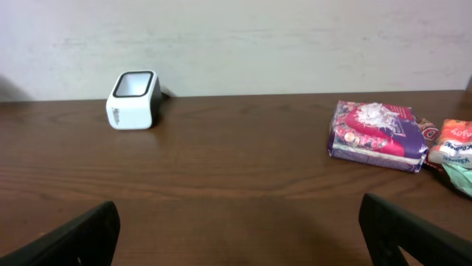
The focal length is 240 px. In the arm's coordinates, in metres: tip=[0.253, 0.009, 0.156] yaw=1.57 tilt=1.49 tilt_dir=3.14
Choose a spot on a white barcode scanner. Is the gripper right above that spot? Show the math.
White barcode scanner: pixel (133, 102)
Spot straight below the gripper: below the picture
Offset right in the picture ≈ -0.192 m
Offset up in the picture ≈ 0.351 m
Picture right, in the arm's axes = (cos(yaw), sin(yaw)) = (cos(1.57), sin(1.57)) = (0.001, 1.000)
Picture up, in the arm's axes = (-sin(yaw), cos(yaw)) = (-1.000, 0.001)
Move = offset right × picture right + offset up × picture up = -0.192 × (0.001, 1.000) + 0.351 × (-1.000, 0.001) = (-0.351, -0.192) m
Target = tip + move = (0.253, 0.009) + (-0.351, -0.192) = (-0.098, -0.183) m
Distance to move = √((-0.351)² + (-0.192)²) = 0.400 m
Lined up (within 0.02 m)? 0.400 ≥ 0.02, so no
